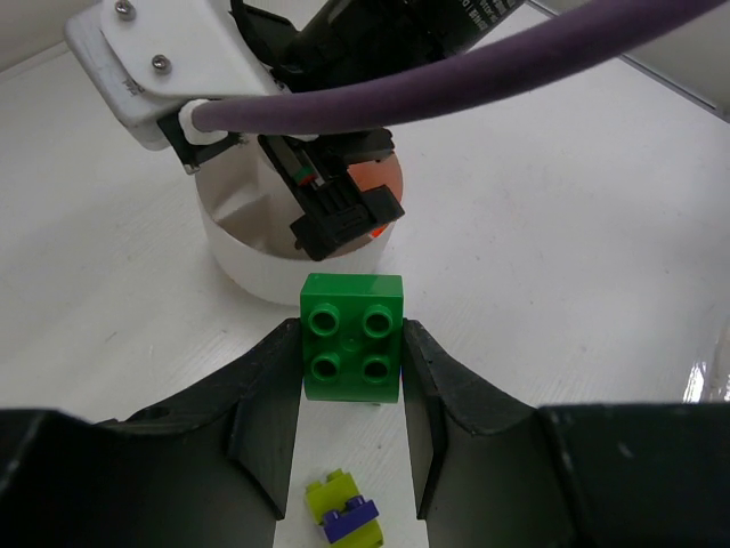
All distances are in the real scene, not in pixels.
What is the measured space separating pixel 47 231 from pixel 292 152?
28.7 cm

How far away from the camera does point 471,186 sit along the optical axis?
46.5 cm

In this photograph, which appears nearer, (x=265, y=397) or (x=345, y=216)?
(x=265, y=397)

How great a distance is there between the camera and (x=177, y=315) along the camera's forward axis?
0.347 m

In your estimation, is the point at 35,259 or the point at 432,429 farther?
the point at 35,259

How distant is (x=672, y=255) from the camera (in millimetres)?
473

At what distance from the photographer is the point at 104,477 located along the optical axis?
0.044 meters

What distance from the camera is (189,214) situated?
0.390 metres

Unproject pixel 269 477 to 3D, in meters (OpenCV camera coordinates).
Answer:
(-0.022, 0.043, 0.097)

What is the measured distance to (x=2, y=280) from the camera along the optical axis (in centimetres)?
33.5

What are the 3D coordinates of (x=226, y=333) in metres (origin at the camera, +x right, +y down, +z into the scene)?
(-0.111, 0.042, 0.347)

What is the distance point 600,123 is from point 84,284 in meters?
0.587

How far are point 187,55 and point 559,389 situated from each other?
0.362 metres

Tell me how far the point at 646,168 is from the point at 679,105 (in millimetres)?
156

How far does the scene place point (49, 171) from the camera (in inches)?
15.14

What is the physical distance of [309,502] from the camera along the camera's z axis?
0.904 feet

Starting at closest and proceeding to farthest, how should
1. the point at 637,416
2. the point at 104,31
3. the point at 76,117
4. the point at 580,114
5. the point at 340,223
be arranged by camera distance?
1. the point at 637,416
2. the point at 104,31
3. the point at 340,223
4. the point at 76,117
5. the point at 580,114

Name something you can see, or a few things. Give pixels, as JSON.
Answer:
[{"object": "thick purple cable", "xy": [513, 63]}]
